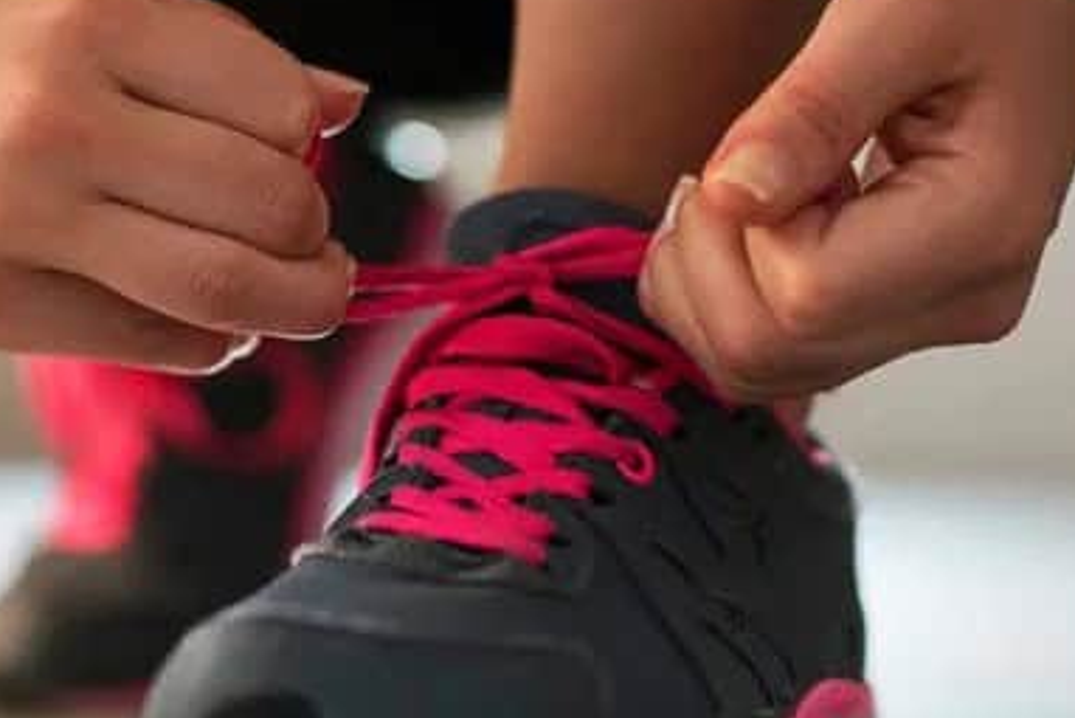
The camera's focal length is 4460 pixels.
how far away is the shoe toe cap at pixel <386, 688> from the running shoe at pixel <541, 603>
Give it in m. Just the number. 0.049
